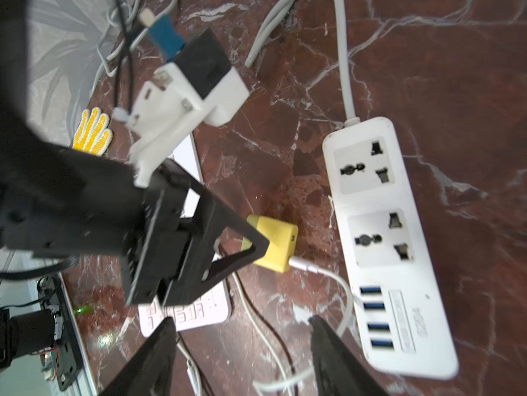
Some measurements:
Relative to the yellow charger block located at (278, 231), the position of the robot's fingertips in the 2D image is lower.
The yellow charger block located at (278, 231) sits 19.6 cm from the camera.
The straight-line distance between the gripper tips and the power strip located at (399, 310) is 11.2 cm.
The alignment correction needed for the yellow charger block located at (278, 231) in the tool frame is 3.1 cm right and 2.4 cm down.
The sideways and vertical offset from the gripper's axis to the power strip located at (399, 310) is 10.0 cm right and 3.5 cm down.
